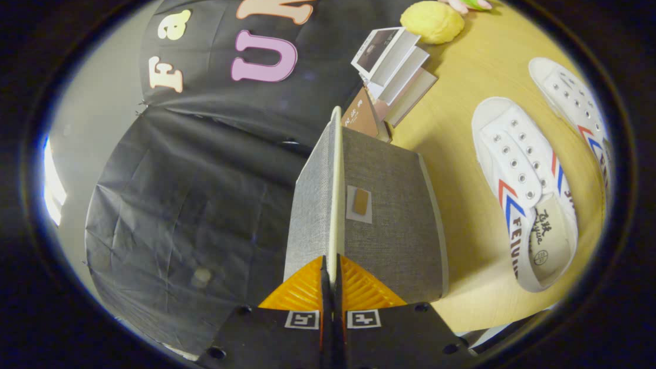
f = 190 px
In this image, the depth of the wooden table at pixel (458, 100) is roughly 243 millimetres.
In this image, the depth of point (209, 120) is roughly 981 millimetres.
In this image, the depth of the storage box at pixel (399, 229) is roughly 201 millimetres.
